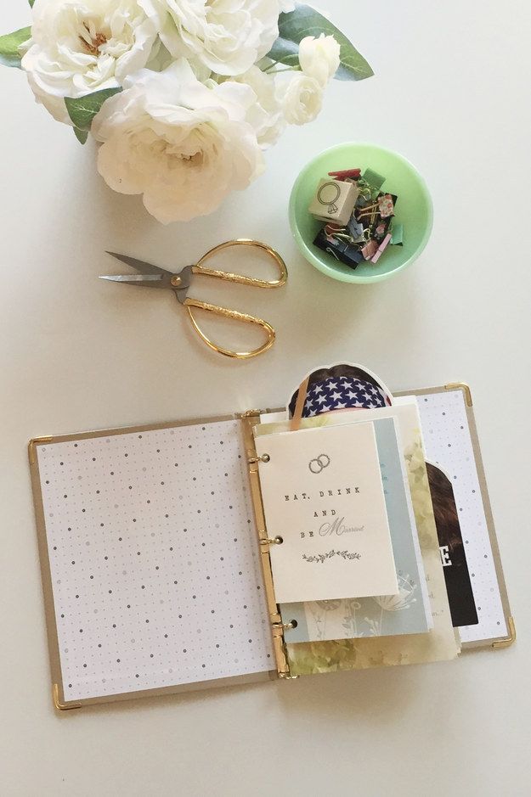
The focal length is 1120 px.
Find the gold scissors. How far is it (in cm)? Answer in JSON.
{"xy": [199, 268], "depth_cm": 92.8}
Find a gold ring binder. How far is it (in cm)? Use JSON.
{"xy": [264, 546], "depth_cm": 90.9}
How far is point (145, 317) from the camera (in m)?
0.936
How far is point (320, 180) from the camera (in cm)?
91.6
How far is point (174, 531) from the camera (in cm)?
92.5
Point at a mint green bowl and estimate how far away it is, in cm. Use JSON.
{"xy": [393, 183], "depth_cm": 93.1}
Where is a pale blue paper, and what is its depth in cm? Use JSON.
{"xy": [406, 565], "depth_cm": 88.0}
